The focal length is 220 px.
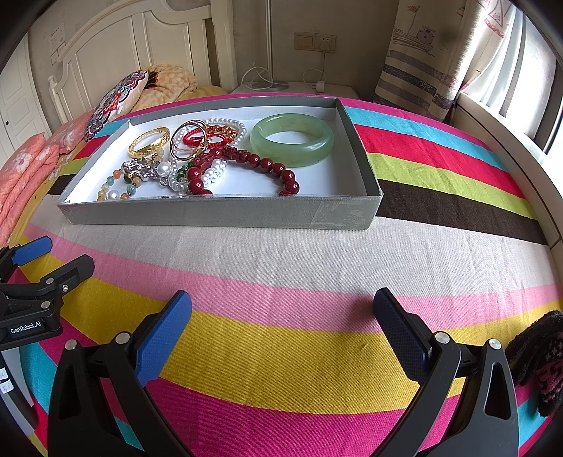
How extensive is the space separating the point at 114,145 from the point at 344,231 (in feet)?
0.97

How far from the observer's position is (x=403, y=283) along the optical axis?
11.8 centimetres

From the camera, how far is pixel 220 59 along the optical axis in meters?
0.69

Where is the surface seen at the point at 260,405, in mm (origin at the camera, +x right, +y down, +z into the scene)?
(-10, 85, 82)

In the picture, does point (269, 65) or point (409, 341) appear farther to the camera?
point (269, 65)

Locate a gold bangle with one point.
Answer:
(149, 142)

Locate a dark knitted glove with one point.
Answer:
[538, 358]

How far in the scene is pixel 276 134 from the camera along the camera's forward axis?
0.671ft

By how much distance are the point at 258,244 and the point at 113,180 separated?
185mm

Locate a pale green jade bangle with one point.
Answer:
(292, 138)

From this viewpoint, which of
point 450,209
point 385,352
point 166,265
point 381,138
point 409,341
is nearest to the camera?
point 409,341

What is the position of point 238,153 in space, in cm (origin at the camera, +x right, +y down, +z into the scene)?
(-3.5, -6.7, 17.0)

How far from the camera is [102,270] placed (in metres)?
0.12

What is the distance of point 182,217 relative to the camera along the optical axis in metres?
0.14

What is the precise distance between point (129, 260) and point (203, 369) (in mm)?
95

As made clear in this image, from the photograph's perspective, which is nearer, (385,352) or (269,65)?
(385,352)

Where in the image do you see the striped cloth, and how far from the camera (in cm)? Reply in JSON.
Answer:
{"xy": [316, 351], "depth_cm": 9.8}

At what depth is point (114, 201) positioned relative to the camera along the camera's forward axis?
0.13 metres

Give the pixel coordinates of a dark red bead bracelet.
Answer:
(262, 165)

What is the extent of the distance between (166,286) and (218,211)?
5.8 cm

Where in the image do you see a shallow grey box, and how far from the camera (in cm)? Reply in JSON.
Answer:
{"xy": [218, 212], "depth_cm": 13.2}

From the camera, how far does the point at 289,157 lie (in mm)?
168

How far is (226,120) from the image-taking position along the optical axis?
0.758 ft
